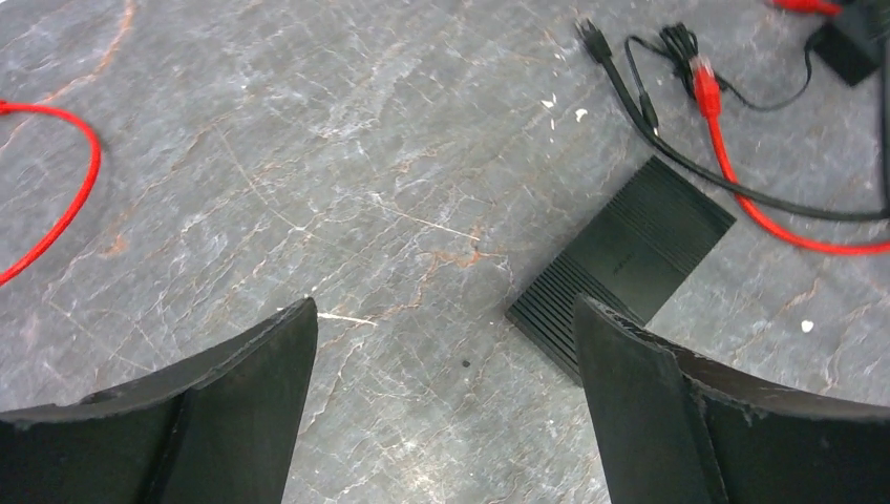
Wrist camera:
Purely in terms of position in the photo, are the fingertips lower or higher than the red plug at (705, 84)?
Lower

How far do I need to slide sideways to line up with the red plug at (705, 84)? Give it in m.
0.176 meters right

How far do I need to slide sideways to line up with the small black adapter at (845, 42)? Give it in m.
0.276 meters right

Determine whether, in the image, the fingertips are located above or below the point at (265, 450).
Above

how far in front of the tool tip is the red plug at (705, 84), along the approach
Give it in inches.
About 8.0 inches

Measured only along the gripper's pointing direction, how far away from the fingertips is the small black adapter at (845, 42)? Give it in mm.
About 230 millimeters

